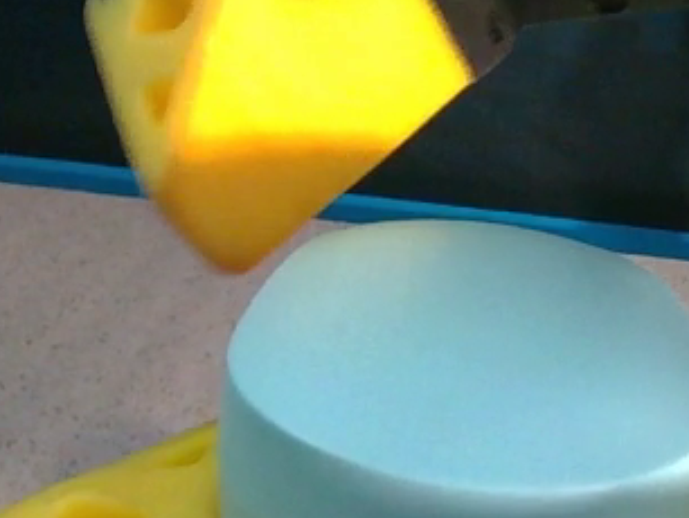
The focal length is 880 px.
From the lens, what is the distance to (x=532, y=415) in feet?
0.202

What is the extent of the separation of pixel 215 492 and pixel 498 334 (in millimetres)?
27

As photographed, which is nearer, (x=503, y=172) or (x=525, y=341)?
(x=525, y=341)

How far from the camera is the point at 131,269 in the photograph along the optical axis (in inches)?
24.35

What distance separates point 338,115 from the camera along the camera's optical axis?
0.114 metres

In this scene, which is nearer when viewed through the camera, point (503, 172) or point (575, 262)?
point (575, 262)

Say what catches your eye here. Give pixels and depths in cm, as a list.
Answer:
- case [478,429]: 6.0 cm

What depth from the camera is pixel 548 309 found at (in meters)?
0.075

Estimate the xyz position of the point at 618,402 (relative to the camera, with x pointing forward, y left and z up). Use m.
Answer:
(0.063, -0.020, -0.010)

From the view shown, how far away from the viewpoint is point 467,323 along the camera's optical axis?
0.072 metres

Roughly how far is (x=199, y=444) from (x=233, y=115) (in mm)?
36

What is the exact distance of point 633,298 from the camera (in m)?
0.078

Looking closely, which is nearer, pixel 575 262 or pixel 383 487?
pixel 383 487

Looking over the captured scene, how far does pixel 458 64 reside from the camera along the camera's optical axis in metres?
0.137

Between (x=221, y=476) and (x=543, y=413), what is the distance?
0.080 feet

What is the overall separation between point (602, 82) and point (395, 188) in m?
0.198

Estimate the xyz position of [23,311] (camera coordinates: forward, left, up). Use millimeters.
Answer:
(565, 193, -30)

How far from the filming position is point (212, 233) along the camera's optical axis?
9.8 centimetres
